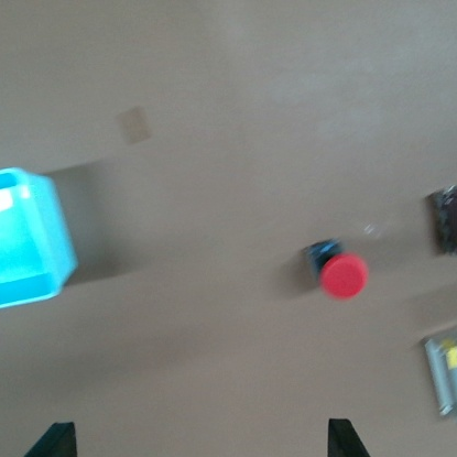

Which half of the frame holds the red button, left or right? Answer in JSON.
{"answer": "right"}
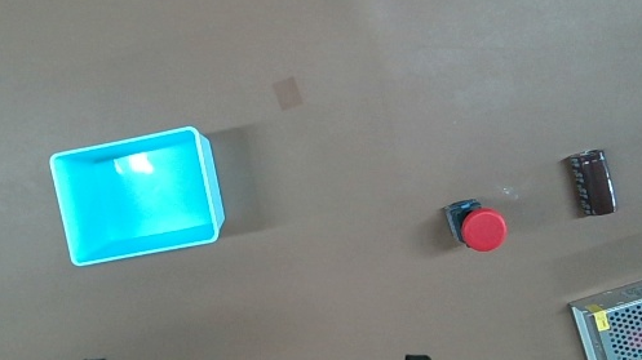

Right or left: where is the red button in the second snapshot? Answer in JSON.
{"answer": "right"}
